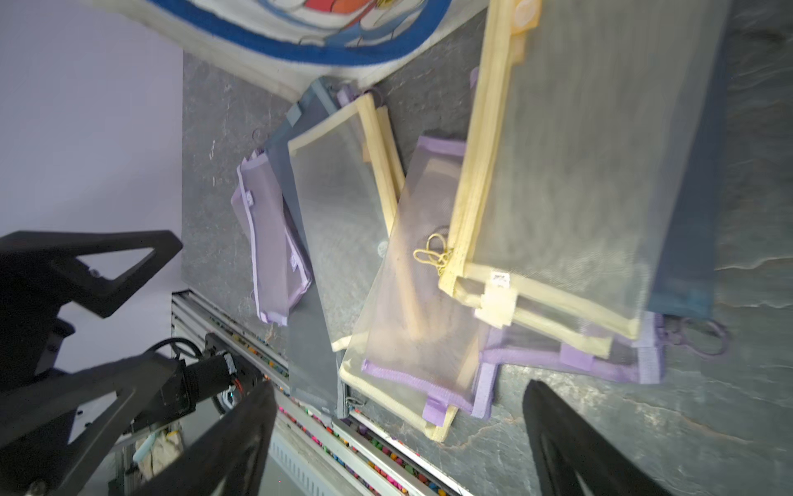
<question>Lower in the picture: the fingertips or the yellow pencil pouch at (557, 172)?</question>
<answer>the fingertips</answer>
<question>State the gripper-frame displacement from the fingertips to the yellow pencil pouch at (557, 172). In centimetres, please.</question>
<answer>right by 10.0, up by 4.6 and forward by 11.4</answer>
